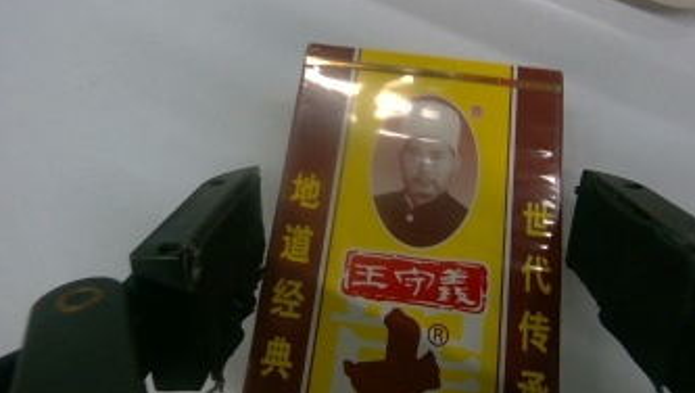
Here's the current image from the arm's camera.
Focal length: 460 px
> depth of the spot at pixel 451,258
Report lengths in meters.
0.089
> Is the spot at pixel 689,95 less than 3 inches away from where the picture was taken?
No.
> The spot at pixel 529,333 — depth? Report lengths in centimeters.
8.5
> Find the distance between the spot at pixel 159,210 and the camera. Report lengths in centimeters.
12.0
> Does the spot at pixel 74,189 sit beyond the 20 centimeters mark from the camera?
No.
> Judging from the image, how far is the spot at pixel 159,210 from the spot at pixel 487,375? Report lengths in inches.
3.5
